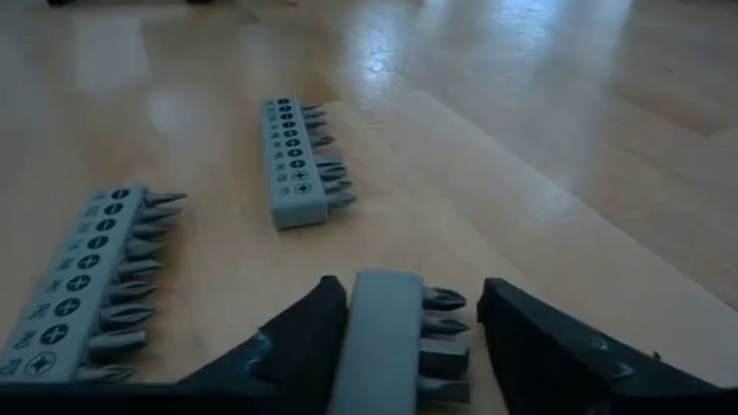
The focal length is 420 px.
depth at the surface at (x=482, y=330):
0.10m.
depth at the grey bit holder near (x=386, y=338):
0.08m.
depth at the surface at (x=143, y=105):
0.20m.
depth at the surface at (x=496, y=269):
0.12m.
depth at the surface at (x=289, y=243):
0.12m.
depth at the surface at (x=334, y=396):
0.08m.
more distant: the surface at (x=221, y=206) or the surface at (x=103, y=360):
The surface at (x=221, y=206).
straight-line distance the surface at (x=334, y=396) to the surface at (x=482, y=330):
0.04m.
